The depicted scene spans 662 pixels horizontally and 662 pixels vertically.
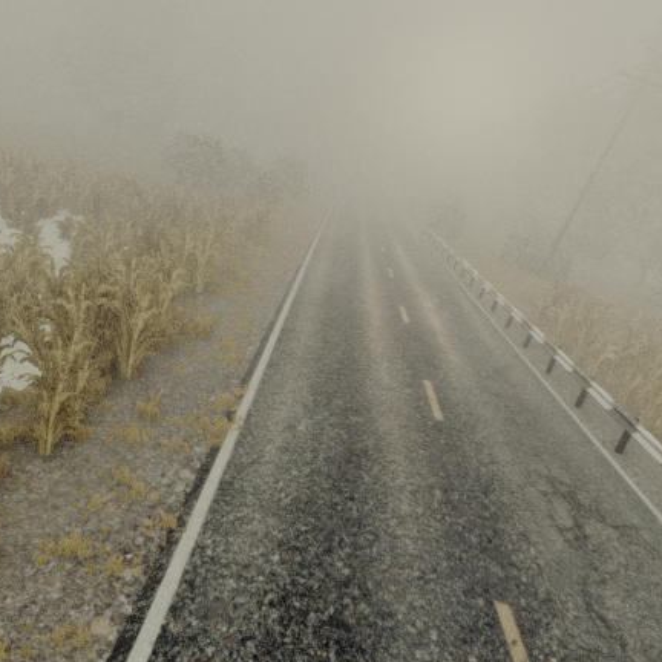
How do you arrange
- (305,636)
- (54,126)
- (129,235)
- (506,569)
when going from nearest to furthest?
(305,636), (506,569), (129,235), (54,126)

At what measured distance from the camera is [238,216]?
70.6 feet

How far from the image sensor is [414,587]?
19.1 ft

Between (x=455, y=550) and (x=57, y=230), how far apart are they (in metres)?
17.6

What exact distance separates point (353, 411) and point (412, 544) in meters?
3.11

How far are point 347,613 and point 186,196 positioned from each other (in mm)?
21046

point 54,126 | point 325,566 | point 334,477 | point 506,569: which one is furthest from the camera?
point 54,126

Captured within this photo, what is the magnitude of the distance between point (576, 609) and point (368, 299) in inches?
449

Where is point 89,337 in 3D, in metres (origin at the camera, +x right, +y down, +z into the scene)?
(-4.05, 0.11, 7.84)

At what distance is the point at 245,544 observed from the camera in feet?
18.8

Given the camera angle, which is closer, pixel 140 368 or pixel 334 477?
pixel 334 477

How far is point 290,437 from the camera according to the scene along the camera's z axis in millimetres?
7960

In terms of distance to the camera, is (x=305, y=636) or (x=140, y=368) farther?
(x=140, y=368)

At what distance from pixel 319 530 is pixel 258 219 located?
55.9 feet

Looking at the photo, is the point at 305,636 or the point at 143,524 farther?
the point at 143,524

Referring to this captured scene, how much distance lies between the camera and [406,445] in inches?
340

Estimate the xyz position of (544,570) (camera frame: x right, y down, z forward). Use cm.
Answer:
(268, 303, 673)

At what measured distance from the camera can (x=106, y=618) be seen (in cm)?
464

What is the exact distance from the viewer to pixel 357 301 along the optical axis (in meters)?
16.2

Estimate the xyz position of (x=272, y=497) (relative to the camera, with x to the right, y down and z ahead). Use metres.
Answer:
(-0.81, 2.19, 6.57)

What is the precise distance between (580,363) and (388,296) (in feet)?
21.4
